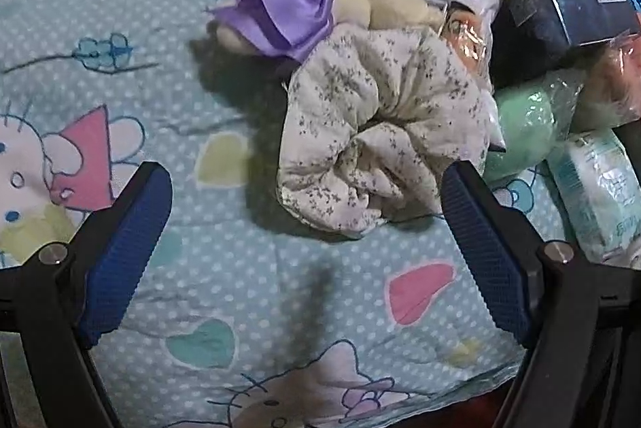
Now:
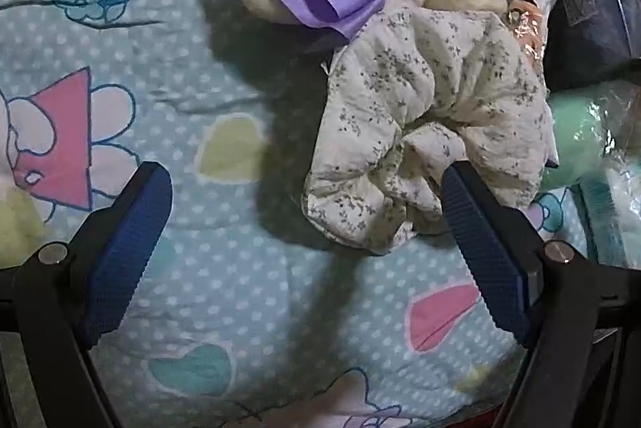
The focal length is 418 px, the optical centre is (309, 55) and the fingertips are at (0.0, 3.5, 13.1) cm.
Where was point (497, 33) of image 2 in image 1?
[428, 42]
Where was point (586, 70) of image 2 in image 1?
[537, 63]
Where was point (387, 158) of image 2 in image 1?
[345, 154]
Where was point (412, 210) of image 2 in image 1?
[375, 197]
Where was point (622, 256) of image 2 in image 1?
[597, 230]
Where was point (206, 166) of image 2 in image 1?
[203, 174]
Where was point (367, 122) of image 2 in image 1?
[323, 126]
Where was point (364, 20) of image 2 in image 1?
[312, 45]
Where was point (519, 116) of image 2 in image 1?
[453, 108]
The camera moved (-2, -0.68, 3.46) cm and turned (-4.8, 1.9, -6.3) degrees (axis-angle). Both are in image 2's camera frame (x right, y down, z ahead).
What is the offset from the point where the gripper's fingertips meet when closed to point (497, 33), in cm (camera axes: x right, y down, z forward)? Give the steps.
Same point in image 1: (428, 42)
Lens distortion: too large to triangulate
Depth ≈ 13.4 cm
Right of the camera ≈ 6.5 cm
Down from the camera ≈ -0.8 cm
Offset = (right, down, depth) − fingertips = (6.5, -0.8, 13.4) − (0.0, 3.5, 13.1) = (6.5, -4.3, 0.3) cm
Between the fingers? no
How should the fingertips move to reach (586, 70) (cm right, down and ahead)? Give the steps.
Same point in image 1: (537, 63)
Lens distortion: too large to triangulate
Depth ≈ 16.6 cm
Right of the camera ≈ 13.1 cm
Down from the camera ≈ 0.7 cm
Offset = (right, down, depth) − fingertips = (13.1, 0.7, 16.6) − (0.0, 3.5, 13.1) = (13.1, -2.8, 3.5) cm
Between the fingers? no
